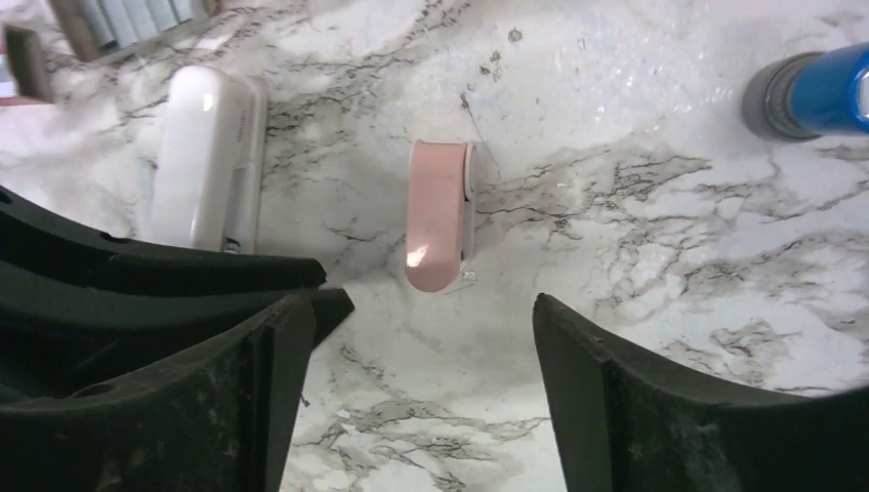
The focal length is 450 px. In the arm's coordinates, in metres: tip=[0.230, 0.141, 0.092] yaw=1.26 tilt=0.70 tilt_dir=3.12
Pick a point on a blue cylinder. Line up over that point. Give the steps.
Blue cylinder: at (828, 113)
Going straight down, the gripper lands at: (446, 274)
Gap right in the picture ~ 0.123 m
Gap up in the picture ~ 0.061 m
Picture right, in the arm's axes = (cos(yaw), sin(yaw)) = (cos(1.26), sin(1.26)) = (0.306, 0.952)
Picture up, in the arm's axes = (-sin(yaw), cos(yaw)) = (-0.952, 0.306)
Move = gap right * picture right + gap up * picture up = 0.123 * (0.306, 0.952) + 0.061 * (-0.952, 0.306) = (-0.020, 0.136) m
Target = tip + move = (0.230, 0.141) + (-0.020, 0.136) = (0.210, 0.277) m
Distance to move = sqrt((-0.020)**2 + 0.136**2) = 0.137 m
Lined up already (within 0.02 m)? 0.137 >= 0.02, so no
